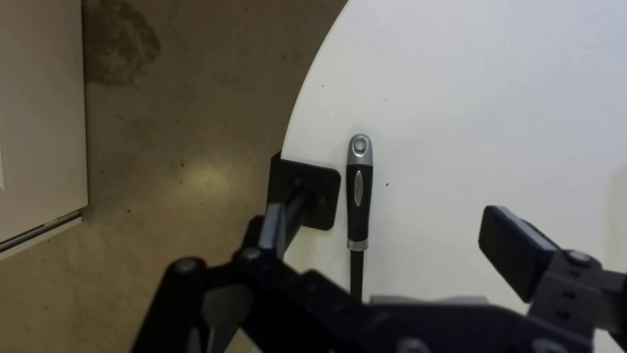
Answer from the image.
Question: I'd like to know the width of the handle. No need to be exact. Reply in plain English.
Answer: It's about 26 millimeters across.

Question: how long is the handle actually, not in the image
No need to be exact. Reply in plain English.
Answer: Maybe 130 millimeters.

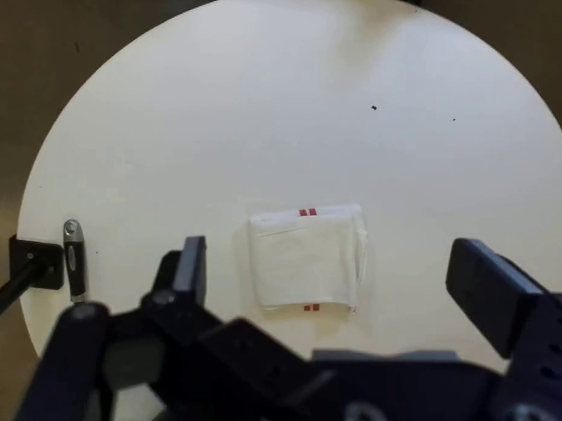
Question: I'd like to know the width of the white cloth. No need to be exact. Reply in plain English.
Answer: It's about 178 millimeters across.

